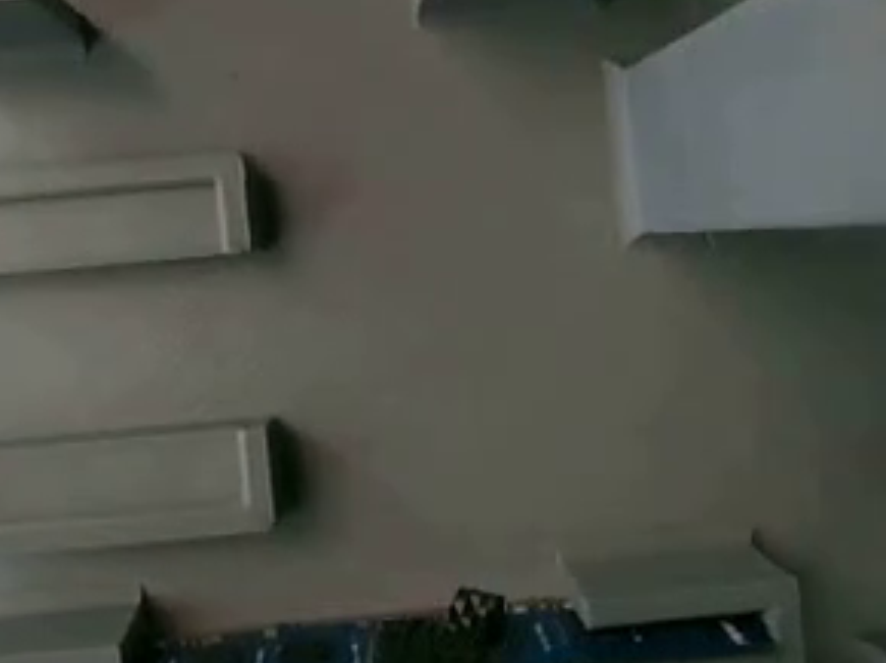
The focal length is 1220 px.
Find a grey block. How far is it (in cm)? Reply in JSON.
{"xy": [126, 487], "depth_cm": 20.7}
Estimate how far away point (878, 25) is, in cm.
10.3
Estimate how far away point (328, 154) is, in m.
0.219
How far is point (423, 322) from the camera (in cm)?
21.9
